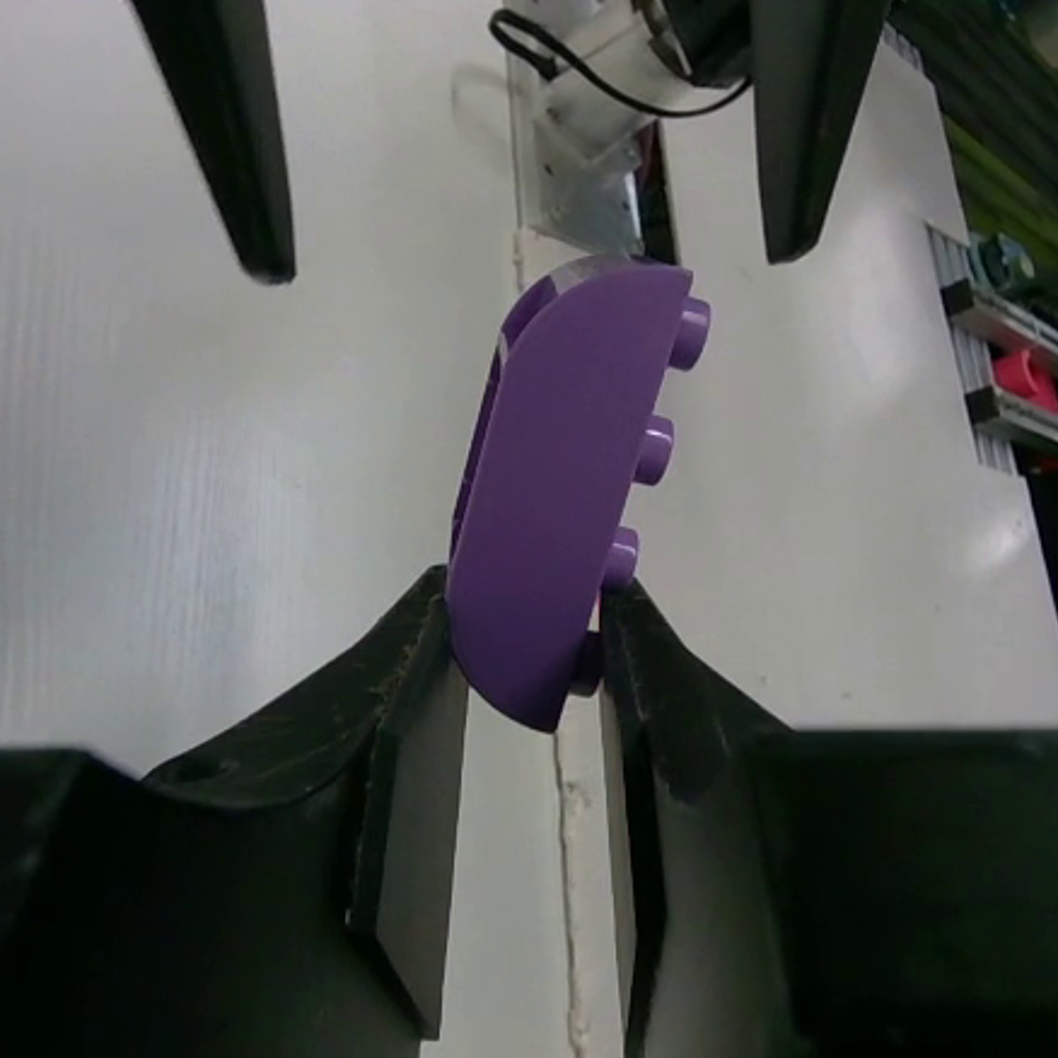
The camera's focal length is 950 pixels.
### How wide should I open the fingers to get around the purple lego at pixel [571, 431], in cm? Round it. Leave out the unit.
2

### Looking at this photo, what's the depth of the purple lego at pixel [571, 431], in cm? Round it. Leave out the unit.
12

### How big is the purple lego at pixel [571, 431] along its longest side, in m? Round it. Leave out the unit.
0.06

